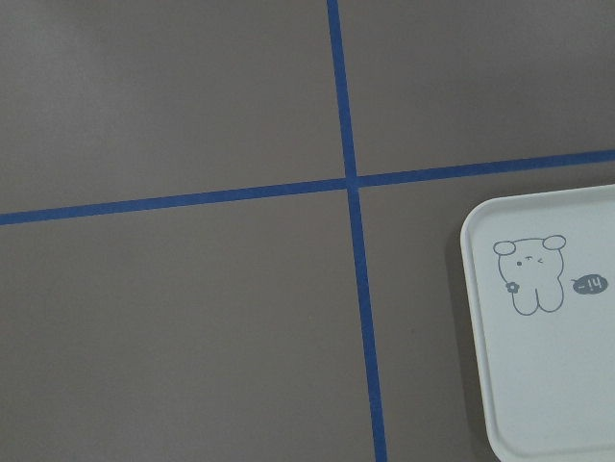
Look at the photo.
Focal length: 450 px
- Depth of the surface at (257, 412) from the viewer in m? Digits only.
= 0.377
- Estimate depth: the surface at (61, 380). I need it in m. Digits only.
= 0.389
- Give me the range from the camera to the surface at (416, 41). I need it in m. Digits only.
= 0.398
